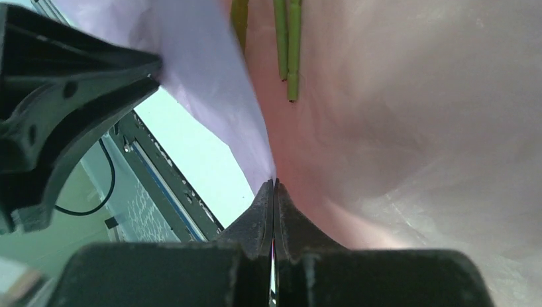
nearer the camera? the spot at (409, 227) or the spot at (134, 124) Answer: Weighing the spot at (409, 227) against the spot at (134, 124) for camera distance, the nearer is the spot at (409, 227).
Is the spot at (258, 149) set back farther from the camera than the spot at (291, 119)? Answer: Yes.
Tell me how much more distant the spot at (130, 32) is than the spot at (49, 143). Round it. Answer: Relative to the camera, the spot at (130, 32) is deeper than the spot at (49, 143) by 6 cm.
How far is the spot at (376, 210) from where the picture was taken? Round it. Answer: The scene depth at the spot at (376, 210) is 13 cm.
